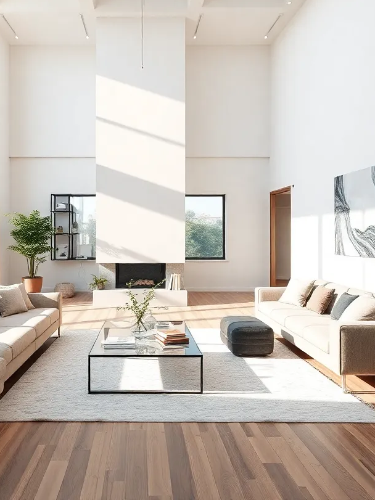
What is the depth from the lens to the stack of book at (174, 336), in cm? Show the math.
Edges: (156, 339), (188, 337)
Actual span across the line of sight ≈ 29.9 cm
Span in the image = √((188 − 156)² + (339 − 337)²) = 32 px
Focal length ≈ 470 px
Distance from the camera = focal length × actual span / span in the image = 470 × 29.9 / 32 = 439.2 cm
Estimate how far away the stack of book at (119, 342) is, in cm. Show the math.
Edges: (102, 342), (136, 342)
Actual span across the line of sight ≈ 32.0 cm
Span in the image = 136 − 102 = 34 px
Distance from the camera = focal length × actual span / span in the image = 470 × 32.0 / 34 = 442.4 cm
